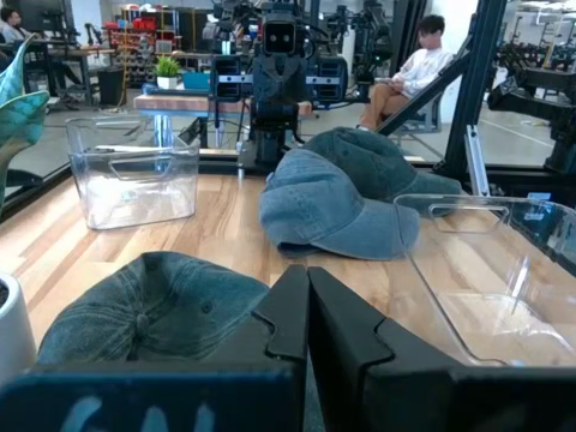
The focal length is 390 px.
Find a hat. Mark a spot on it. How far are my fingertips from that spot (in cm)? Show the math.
Where the fingertips would meet: at (313, 287), depth ≈ 11.0 cm
Hat: at (316, 214), depth ≈ 48.5 cm
Forward = object depth - fingertip depth = 48.5 - 11.0 = 37.5 cm
Right of the fingertips ≈ 3.8 cm
Down from the fingertips ≈ -2.6 cm
Distance = √(forward² + right² + down²) = √(37.5² + 3.8² + (-2.6)²) = 37.8 cm
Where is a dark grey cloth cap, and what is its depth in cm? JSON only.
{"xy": [361, 150], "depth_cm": 64.3}
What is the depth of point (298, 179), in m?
0.517
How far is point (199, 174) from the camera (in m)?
0.686
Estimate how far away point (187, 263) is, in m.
0.344
